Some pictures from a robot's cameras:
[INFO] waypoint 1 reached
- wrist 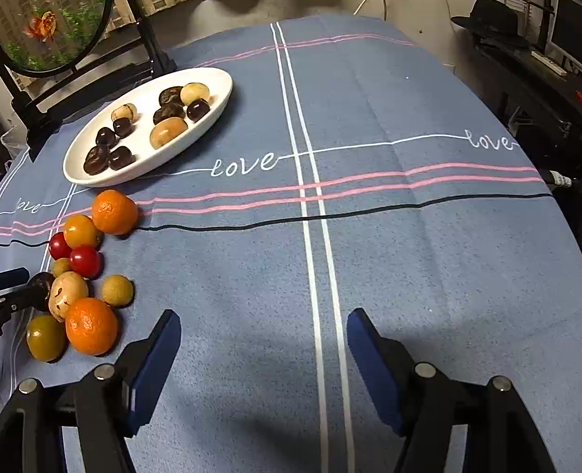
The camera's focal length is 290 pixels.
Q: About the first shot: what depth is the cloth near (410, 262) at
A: 17.5 cm.
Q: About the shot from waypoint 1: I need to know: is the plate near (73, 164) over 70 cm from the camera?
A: No.
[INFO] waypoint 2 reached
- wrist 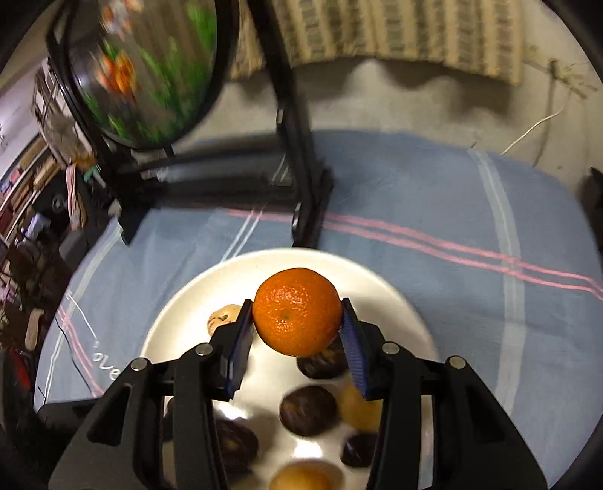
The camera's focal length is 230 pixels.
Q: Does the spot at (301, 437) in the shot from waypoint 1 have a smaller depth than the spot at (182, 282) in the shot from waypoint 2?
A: Yes.
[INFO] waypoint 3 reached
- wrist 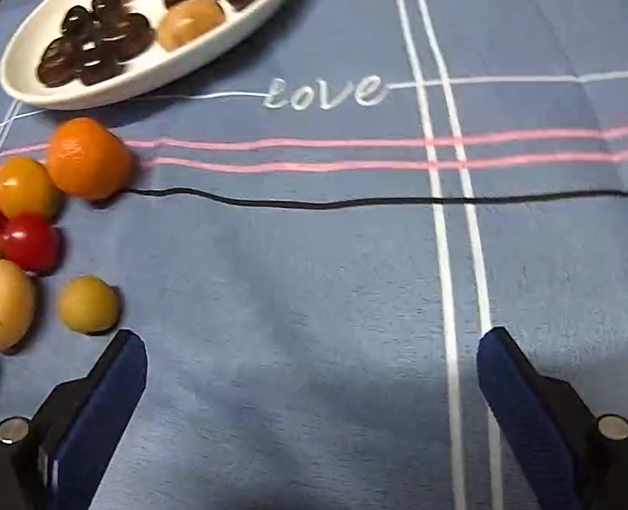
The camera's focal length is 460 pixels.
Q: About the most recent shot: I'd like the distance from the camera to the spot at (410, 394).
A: 15.2 cm.
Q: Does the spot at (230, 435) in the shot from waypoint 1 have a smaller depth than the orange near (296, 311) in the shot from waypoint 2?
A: No.
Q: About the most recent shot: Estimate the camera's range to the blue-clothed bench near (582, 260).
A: 15.7 cm.
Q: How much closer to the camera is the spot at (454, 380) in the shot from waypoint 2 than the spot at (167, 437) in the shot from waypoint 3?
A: 10.5 cm.
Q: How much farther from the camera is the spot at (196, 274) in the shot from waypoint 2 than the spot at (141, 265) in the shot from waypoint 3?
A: 5.3 cm.
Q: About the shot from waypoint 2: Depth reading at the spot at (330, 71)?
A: 62.3 cm.
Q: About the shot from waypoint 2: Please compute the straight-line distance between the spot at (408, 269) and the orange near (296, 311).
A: 13.7 cm.
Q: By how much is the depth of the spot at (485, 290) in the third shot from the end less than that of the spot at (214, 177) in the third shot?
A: 6.6 cm.
